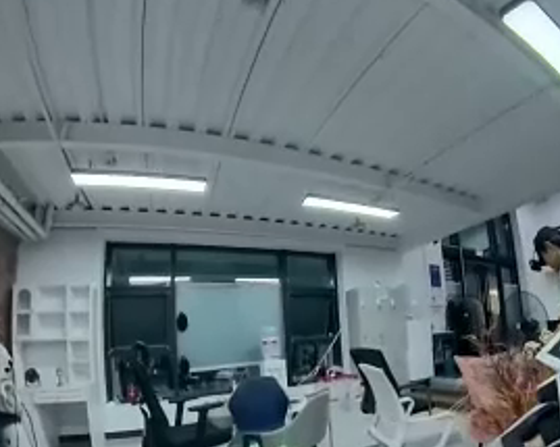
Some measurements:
Compared with the spot at (502, 146), is the spot at (369, 445) closer to the camera? Answer yes or no.
yes

Find how much deeper the spot at (244, 381) is than the spot at (531, 425) in this image. (in metres) Reply in plain English.
2.03 m behind.

The spot at (496, 227): more than 8.4 m from the lens or not? Answer yes or no.
no

